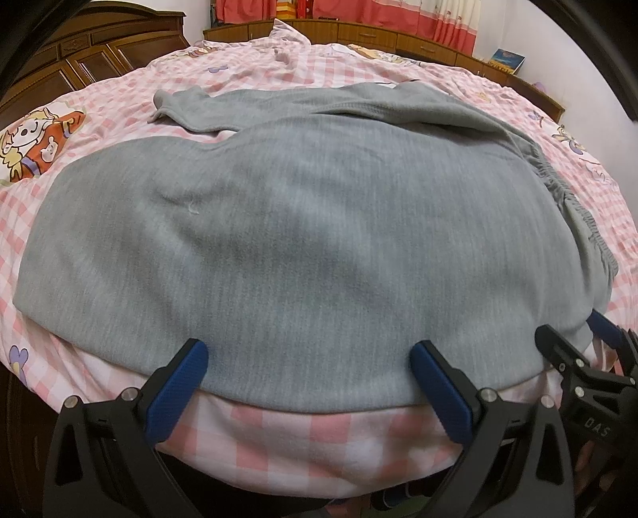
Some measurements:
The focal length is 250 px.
(1) Locate a bed with one point. If something is missing from the image, reply none.
Solution: <399, 438>
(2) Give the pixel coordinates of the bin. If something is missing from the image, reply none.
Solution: none
